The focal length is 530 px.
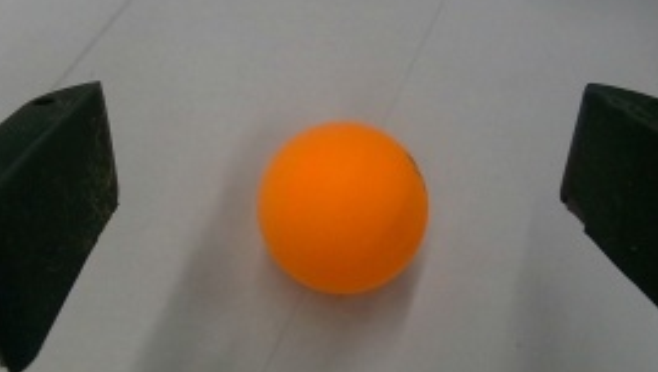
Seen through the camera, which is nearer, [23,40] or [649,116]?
[649,116]

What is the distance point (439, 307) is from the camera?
0.144m

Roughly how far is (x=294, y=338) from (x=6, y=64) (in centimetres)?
11.6

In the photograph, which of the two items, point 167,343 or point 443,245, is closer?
point 167,343

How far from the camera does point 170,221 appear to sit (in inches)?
5.56

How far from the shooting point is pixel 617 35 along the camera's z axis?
0.627ft

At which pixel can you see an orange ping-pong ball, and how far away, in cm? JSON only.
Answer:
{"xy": [343, 206], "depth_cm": 11.0}

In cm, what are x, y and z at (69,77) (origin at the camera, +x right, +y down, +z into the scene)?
(-7.7, -3.2, 15.3)

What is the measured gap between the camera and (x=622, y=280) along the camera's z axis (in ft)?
0.506

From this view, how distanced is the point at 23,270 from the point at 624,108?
9.1 centimetres

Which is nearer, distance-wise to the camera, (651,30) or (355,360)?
(355,360)

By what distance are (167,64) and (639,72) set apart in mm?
159

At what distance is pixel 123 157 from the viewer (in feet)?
0.479

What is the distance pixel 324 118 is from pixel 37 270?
10.2 cm

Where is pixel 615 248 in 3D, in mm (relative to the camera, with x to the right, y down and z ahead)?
(46, 10, 89)

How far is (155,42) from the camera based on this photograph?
162 mm

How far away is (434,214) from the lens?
0.505 feet

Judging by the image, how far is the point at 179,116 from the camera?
6.04 inches
